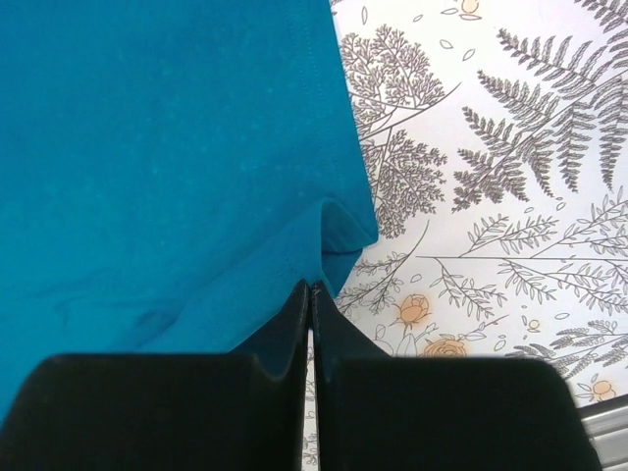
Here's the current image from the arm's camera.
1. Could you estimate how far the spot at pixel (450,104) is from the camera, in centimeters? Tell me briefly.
Seen from the camera, the spot at pixel (450,104) lies at a depth of 19.4 cm.
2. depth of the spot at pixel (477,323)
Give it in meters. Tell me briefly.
Along the camera's viewing axis, the spot at pixel (477,323) is 0.231 m out.
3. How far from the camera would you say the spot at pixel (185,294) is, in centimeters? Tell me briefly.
The z-distance from the camera to the spot at pixel (185,294) is 23.2 cm.
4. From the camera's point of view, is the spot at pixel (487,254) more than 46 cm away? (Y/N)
N
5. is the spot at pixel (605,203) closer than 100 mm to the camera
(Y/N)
N
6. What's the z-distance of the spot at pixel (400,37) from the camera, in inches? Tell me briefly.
From the lens, the spot at pixel (400,37) is about 7.3 in away.
